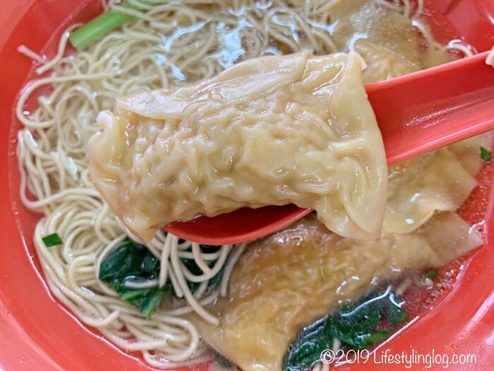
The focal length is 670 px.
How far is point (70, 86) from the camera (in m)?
0.27
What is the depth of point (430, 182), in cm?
25.1
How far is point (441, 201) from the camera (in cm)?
24.9
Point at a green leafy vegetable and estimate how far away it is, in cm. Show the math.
Position in the image: (145, 270)
Edge pixels: (99, 273), (219, 278)
Size in the image = √((219 - 99)² + (278 - 273)²) = 120 px
Real size ≈ 4.4 cm
Depth = focal length × real size / size in the image = 670 × 4.4 / 120 = 24.6 cm
